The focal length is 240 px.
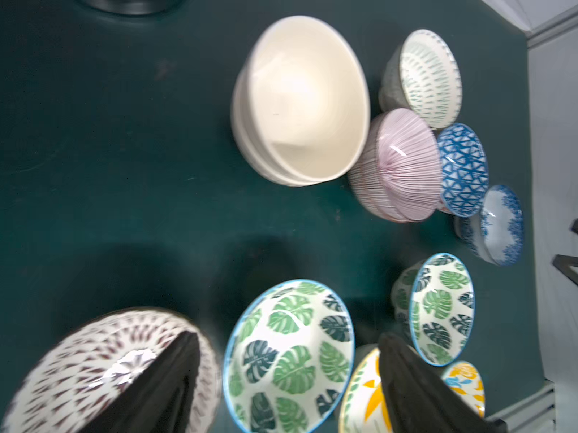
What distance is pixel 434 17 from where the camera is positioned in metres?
0.382

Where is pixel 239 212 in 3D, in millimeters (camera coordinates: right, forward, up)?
(-49, 240, 4)

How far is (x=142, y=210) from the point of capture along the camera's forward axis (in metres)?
0.205

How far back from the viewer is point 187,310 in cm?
21.9

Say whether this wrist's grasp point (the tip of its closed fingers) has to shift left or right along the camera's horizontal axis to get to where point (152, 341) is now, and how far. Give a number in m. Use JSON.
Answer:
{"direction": "left", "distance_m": 0.109}

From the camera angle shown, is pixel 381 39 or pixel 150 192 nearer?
pixel 150 192

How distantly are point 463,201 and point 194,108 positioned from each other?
0.350 m

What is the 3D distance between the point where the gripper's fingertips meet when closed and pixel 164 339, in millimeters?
150

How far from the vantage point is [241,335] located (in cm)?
21.0

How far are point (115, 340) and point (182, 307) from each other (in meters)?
0.050

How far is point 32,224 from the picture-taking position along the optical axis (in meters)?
0.175

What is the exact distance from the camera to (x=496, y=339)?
1.419 ft

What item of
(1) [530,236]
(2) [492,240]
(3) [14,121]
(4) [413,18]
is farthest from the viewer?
(1) [530,236]

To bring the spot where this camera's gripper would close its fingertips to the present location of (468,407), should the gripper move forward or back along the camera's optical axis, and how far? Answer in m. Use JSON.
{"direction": "back", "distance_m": 0.036}

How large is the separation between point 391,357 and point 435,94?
0.342 meters

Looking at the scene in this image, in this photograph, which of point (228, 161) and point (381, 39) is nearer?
point (228, 161)

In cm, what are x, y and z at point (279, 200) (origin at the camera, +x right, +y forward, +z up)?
(-1.1, 25.9, 1.6)

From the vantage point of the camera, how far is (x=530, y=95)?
1.722ft

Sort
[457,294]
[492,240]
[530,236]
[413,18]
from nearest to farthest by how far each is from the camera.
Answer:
[457,294], [413,18], [492,240], [530,236]

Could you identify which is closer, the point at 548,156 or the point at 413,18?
the point at 413,18

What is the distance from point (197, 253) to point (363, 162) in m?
0.173

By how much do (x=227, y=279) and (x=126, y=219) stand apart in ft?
0.322

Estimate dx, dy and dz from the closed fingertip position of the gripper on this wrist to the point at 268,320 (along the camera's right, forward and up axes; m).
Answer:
(-0.021, 0.147, -0.048)

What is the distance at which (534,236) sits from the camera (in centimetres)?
52.2

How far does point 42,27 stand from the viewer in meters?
0.179

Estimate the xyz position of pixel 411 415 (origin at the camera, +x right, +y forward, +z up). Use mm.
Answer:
(40, 79, -60)

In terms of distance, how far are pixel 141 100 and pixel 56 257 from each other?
0.133m
